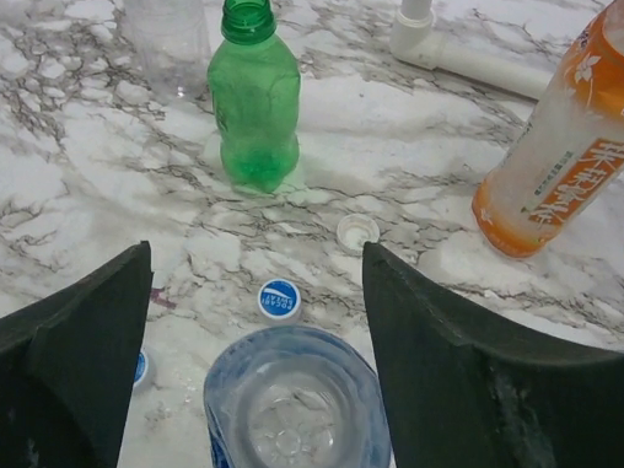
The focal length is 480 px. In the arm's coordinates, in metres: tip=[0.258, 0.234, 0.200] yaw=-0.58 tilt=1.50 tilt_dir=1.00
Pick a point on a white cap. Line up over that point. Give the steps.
White cap: pixel (278, 295)
Spot straight below the gripper: (278, 401)
Error right in the picture ≈ 0.002 m
Error up in the picture ≈ 0.063 m
Picture right, in the arm's axes = (cos(yaw), sin(yaw)) = (cos(-0.58), sin(-0.58)) = (0.836, -0.548)
Picture up, in the arm's axes = (-sin(yaw), cos(yaw)) = (0.548, 0.836)
Move = error right × picture right + error up × picture up = 0.002 × (0.836, -0.548) + 0.063 × (0.548, 0.836) = (0.036, 0.052) m
Goal = tip + move = (0.258, 0.234) + (0.036, 0.052) = (0.294, 0.286) m
Length of the move = √(0.036² + 0.052²) = 0.063 m
Already lined up (within 0.02 m)? 0.063 ≥ 0.02, so no
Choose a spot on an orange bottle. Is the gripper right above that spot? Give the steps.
Orange bottle: pixel (600, 111)
Spot straight below the gripper: (278, 401)
Error right in the picture ≈ 0.159 m
Error up in the picture ≈ 0.092 m
Picture right, in the arm's axes = (cos(yaw), sin(yaw)) = (cos(-0.58), sin(-0.58)) = (0.836, -0.548)
Picture up, in the arm's axes = (-sin(yaw), cos(yaw)) = (0.548, 0.836)
Move = error right × picture right + error up × picture up = 0.159 × (0.836, -0.548) + 0.092 × (0.548, 0.836) = (0.183, -0.010) m
Goal = tip + move = (0.258, 0.234) + (0.183, -0.010) = (0.441, 0.224) m
Length of the move = √(0.183² + (-0.010)²) = 0.183 m
Lined up (within 0.02 m)? 0.183 ≥ 0.02, so no
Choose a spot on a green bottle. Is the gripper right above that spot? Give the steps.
Green bottle: pixel (253, 68)
Spot straight below the gripper: (278, 401)
Error right in the picture ≈ -0.009 m
Error up in the picture ≈ 0.156 m
Picture right, in the arm's axes = (cos(yaw), sin(yaw)) = (cos(-0.58), sin(-0.58)) = (0.836, -0.548)
Picture up, in the arm's axes = (-sin(yaw), cos(yaw)) = (0.548, 0.836)
Move = error right × picture right + error up × picture up = -0.009 × (0.836, -0.548) + 0.156 × (0.548, 0.836) = (0.078, 0.135) m
Goal = tip + move = (0.258, 0.234) + (0.078, 0.135) = (0.336, 0.369) m
Length of the move = √(0.078² + 0.135²) = 0.156 m
Lined up (within 0.02 m)? 0.156 ≥ 0.02, so no
